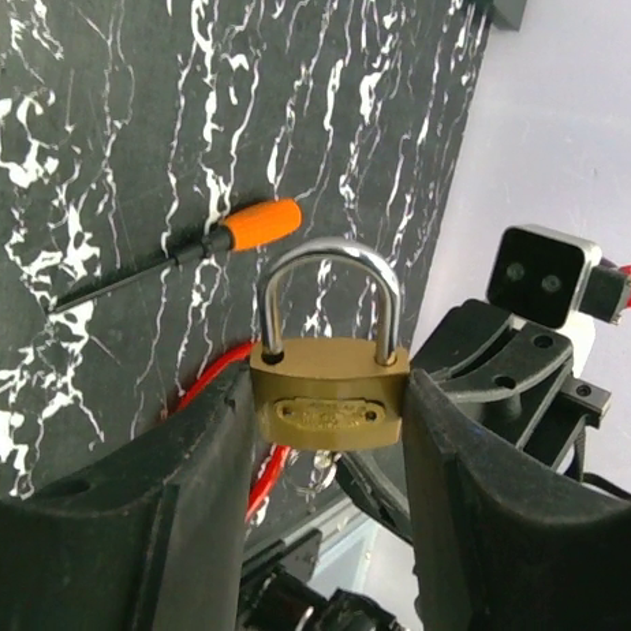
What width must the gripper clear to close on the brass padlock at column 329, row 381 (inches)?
1.3 in
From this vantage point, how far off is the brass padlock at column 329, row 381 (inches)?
5.1 in
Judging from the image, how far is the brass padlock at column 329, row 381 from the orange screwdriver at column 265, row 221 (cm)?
28.3 cm
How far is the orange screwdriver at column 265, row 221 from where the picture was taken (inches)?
15.6 in
